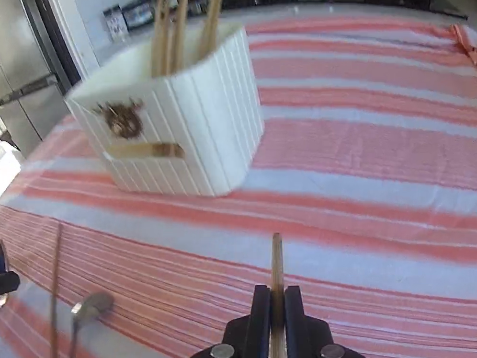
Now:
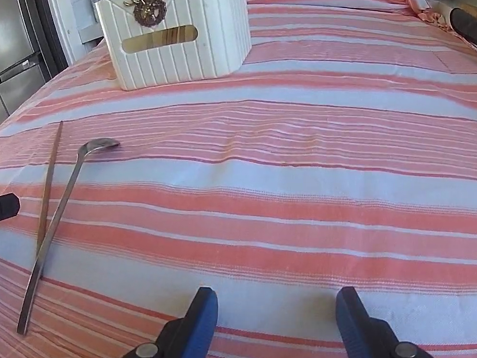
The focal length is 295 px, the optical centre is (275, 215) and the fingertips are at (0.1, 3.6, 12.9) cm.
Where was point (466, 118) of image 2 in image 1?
out of view
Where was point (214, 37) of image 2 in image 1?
[204, 153]
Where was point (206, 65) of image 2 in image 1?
[201, 183]
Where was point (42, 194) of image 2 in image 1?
[50, 339]
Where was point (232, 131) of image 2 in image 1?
[223, 321]
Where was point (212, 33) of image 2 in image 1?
[202, 150]
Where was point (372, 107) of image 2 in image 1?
[392, 288]
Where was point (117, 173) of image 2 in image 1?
[112, 347]
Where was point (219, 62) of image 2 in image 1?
[216, 179]
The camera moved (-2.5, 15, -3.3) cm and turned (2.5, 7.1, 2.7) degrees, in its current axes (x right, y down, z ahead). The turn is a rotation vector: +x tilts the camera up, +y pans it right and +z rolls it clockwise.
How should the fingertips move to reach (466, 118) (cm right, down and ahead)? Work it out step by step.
In image 1: out of view, so can't triangulate
Depth ~ 21.4 cm
Right of the camera ~ 17.2 cm
Down from the camera ~ -8.7 cm
Offset = (right, down, depth) - fingertips = (17.2, -8.7, 21.4) - (0.1, 3.6, 12.9) = (17.1, -12.3, 8.5) cm
Would closing now pinch that exact spot? no
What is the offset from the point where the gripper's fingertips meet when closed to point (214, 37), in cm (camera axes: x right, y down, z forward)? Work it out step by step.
In image 1: (204, 153)
Lens distortion: too large to triangulate
Depth ~ 26.0 cm
Right of the camera ~ -6.3 cm
Down from the camera ~ -18.4 cm
Offset = (right, down, depth) - fingertips = (-6.3, -18.4, 26.0) - (0.1, 3.6, 12.9) = (-6.4, -22.0, 13.1) cm
Would closing now pinch that exact spot? no
